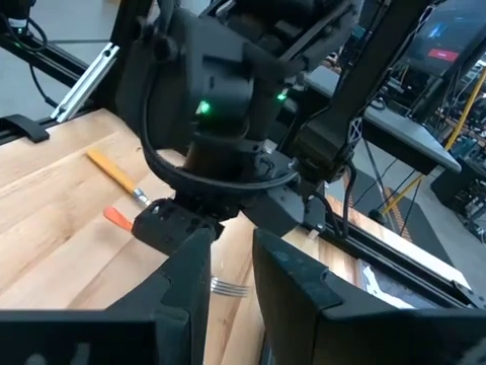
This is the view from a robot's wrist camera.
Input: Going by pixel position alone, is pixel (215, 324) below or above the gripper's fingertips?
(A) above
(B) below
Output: B
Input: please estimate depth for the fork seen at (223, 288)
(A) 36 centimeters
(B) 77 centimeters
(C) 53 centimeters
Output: A
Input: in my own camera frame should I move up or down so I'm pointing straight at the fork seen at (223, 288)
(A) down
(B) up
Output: A
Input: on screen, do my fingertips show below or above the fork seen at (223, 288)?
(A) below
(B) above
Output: B
